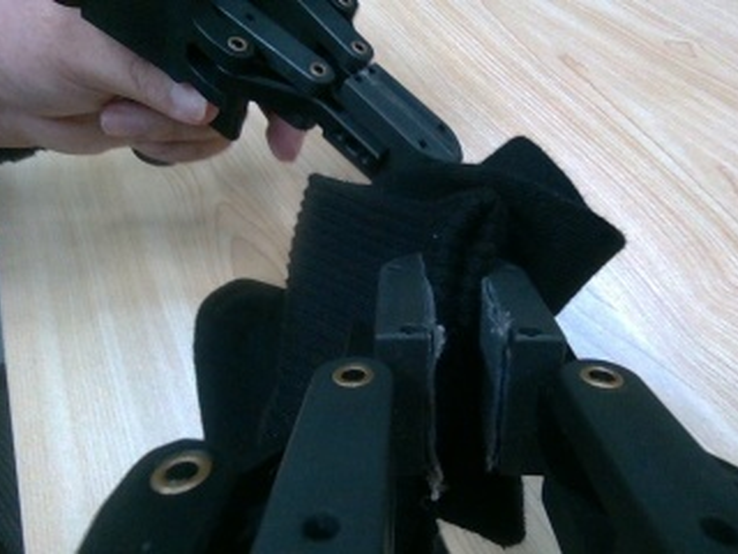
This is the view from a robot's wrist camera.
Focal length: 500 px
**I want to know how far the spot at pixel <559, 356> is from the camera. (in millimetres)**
It's 73 millimetres away.

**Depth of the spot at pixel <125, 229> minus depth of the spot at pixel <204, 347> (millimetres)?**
Around 57 millimetres deeper.

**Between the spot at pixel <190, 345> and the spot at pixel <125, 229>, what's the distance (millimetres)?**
roughly 92 millimetres

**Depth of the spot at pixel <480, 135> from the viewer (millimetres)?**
About 279 millimetres.

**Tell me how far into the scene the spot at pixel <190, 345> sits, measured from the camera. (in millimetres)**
Approximately 241 millimetres.

